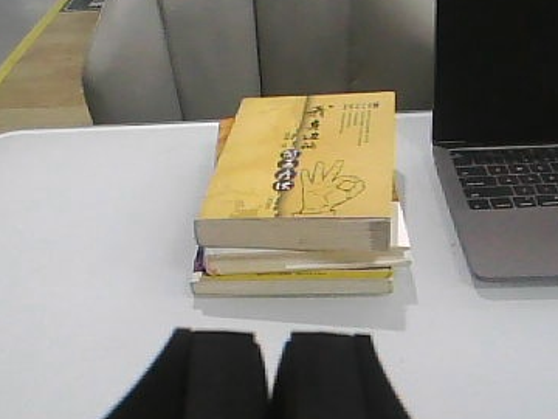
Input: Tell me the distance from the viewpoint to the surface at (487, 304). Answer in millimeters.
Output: 560 millimeters
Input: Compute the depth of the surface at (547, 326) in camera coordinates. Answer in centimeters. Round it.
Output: 54 centimeters
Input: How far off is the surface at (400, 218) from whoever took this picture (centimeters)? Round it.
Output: 60 centimeters
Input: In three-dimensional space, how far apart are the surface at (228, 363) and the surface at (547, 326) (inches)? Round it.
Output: 19 inches
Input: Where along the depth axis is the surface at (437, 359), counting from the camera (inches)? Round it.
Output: 20 inches
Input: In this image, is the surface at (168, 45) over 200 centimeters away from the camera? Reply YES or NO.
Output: NO
